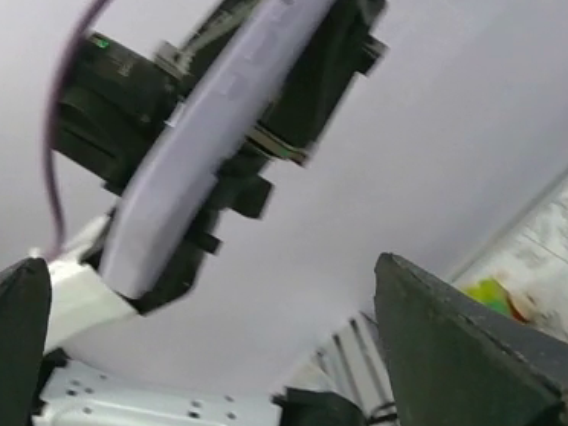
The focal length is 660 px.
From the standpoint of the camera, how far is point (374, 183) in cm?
79.6

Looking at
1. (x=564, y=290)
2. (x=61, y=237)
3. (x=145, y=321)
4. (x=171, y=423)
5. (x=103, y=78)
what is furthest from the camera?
(x=145, y=321)

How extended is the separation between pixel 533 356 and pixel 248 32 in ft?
0.342

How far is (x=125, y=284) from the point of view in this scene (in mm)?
166

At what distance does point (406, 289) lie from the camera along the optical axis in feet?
0.419

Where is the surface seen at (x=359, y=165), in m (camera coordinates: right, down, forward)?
(0.086, -0.056, 0.785)

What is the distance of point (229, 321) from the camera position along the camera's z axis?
2.765 feet

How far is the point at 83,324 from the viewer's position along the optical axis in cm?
44.0

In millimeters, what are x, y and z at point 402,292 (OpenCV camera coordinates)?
(22, 15, 131)

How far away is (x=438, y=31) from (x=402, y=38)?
0.133ft

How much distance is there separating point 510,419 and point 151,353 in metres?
0.806

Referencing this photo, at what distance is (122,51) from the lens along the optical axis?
1.120 feet

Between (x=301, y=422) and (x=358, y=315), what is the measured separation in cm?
34.0

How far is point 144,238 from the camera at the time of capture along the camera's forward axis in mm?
150

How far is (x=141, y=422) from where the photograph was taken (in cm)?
51.1

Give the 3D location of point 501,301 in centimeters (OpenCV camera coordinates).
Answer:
(18.8, 7.7, 60.4)

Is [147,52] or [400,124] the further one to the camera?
[400,124]

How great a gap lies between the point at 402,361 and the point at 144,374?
781 millimetres

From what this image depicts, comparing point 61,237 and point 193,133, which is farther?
point 61,237

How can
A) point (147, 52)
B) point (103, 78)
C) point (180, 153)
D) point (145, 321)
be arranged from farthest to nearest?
point (145, 321) > point (147, 52) > point (103, 78) > point (180, 153)

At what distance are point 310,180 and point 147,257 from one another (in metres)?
0.636

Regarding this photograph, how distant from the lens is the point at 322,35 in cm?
22.5

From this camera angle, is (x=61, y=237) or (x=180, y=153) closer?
(x=180, y=153)
